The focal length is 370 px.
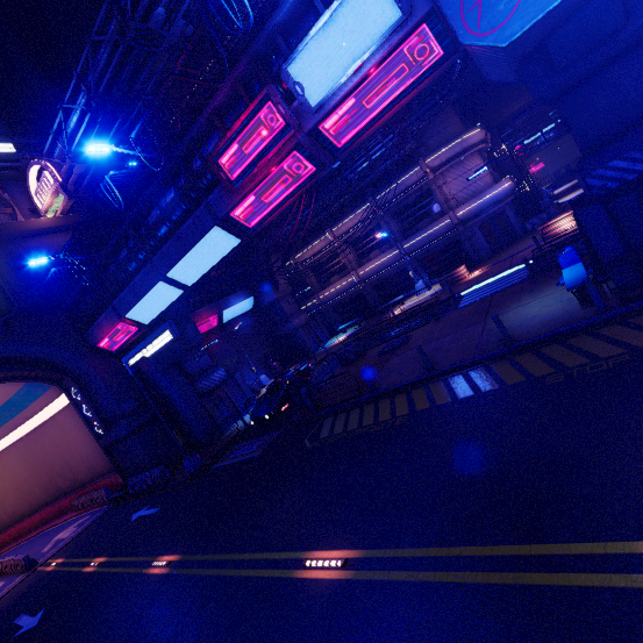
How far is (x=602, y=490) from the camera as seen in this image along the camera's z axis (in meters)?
5.93

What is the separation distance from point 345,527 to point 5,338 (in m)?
22.4

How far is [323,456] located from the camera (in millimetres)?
12916

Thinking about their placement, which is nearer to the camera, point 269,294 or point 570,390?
point 570,390

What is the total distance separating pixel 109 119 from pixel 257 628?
92.7 ft

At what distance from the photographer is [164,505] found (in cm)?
1804

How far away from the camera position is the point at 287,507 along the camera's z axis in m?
11.0

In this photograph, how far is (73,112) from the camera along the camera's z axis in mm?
23315

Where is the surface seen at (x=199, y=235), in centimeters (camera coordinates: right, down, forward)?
(-526, -369, 1584)

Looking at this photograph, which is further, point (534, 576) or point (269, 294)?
point (269, 294)

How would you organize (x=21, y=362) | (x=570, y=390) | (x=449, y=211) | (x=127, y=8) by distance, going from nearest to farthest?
(x=570, y=390), (x=127, y=8), (x=21, y=362), (x=449, y=211)

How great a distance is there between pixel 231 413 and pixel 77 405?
11.0m

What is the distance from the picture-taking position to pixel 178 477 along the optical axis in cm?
2075

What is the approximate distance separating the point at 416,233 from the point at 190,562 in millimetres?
27597

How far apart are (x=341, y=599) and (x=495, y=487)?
3538 millimetres

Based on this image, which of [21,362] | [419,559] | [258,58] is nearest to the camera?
[419,559]

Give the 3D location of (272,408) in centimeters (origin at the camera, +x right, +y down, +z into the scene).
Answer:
(-272, 480, 2036)

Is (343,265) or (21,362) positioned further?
(343,265)

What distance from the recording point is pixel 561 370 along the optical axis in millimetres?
9717

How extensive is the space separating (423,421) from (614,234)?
305 inches

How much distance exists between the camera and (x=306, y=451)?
559 inches

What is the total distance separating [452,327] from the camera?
17904 mm

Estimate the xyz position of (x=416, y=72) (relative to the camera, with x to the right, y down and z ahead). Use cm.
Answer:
(273, -716, 1087)
